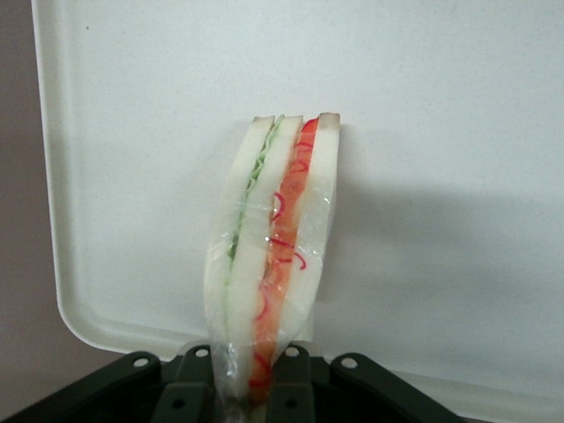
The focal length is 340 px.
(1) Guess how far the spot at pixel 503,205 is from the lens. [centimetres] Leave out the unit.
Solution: 19.9
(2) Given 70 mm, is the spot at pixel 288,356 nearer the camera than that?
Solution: No
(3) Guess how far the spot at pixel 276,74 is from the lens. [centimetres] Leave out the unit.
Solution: 19.7
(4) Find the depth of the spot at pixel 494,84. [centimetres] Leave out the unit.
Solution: 18.3
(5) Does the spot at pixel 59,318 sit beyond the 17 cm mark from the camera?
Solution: Yes
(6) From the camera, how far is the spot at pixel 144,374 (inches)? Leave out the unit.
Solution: 4.1
